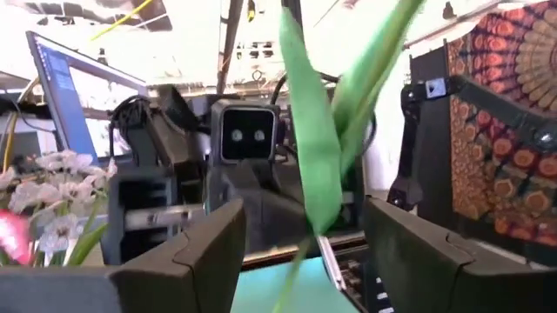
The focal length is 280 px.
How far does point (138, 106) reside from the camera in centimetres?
41.3

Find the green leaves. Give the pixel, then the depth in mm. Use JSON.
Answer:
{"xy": [315, 165], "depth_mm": 137}

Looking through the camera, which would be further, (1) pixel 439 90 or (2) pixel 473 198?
(2) pixel 473 198

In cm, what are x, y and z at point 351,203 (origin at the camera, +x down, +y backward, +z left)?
(3.6, -22.8, -5.7)

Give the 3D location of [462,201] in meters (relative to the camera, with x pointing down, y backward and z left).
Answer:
(0.351, -2.325, -1.511)

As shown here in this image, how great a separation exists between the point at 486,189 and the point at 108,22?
14.376ft

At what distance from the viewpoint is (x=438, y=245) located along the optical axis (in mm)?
66

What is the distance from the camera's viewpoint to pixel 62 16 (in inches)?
127.43

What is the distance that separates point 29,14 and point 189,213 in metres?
4.309

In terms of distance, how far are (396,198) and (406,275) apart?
0.702 metres

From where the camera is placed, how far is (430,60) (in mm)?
2325

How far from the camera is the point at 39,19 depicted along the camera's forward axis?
3186 millimetres

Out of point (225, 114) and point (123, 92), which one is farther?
point (123, 92)

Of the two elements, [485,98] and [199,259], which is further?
[485,98]

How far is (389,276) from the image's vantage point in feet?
0.283

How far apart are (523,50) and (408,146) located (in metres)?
1.630

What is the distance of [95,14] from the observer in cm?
331.9

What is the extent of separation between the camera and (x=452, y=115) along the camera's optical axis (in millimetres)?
2339
